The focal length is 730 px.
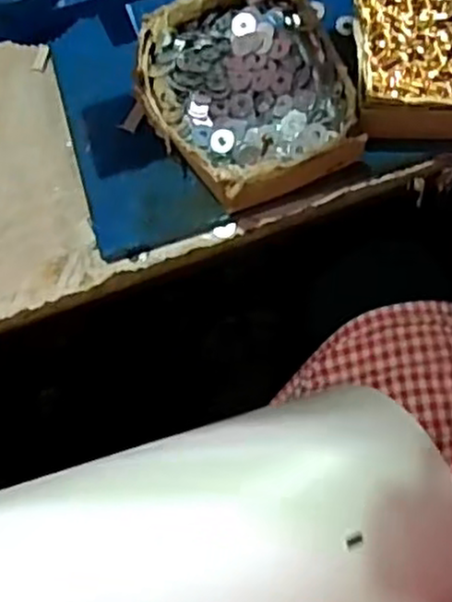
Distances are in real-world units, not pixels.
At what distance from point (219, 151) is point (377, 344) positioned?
201 millimetres

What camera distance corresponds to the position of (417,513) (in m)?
0.409

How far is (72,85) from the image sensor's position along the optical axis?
0.482 meters

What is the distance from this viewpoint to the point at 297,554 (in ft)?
1.259

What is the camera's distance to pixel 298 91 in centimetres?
44.0

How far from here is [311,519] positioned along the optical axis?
38.9 cm

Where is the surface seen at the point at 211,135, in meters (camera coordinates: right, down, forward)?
(-0.009, -0.104, 0.442)

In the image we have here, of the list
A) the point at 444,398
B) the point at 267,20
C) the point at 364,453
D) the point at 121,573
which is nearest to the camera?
the point at 121,573

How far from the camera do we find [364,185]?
1.537 ft

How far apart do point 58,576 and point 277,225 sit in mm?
232

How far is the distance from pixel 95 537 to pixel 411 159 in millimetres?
284

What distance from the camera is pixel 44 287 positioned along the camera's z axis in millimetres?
478

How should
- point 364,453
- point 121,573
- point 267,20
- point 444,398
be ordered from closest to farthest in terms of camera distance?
1. point 121,573
2. point 364,453
3. point 267,20
4. point 444,398

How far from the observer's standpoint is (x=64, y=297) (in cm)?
47.4

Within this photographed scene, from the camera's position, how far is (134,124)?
465mm

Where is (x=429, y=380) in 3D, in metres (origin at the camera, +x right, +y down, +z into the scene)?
(0.145, 0.054, 0.529)

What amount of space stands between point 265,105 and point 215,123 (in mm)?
33

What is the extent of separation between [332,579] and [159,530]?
8.8 centimetres

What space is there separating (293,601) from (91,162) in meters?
0.276

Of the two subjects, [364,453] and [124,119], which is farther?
[124,119]

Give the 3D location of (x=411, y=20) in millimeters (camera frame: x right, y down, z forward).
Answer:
(122, -183, 446)

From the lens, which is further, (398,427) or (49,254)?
(49,254)

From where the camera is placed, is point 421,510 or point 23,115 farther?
point 23,115
